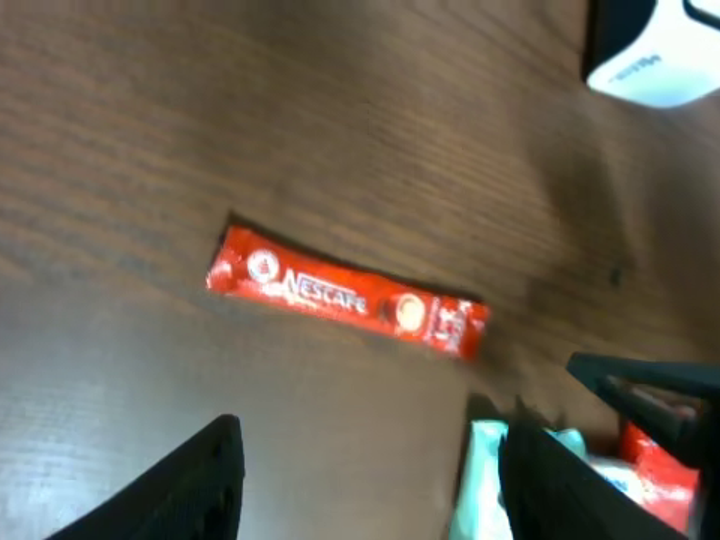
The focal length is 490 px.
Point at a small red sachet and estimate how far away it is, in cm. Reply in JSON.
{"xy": [263, 272], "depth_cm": 24.3}
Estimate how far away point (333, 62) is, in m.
0.260
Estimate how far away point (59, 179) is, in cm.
21.5
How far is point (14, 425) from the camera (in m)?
0.211
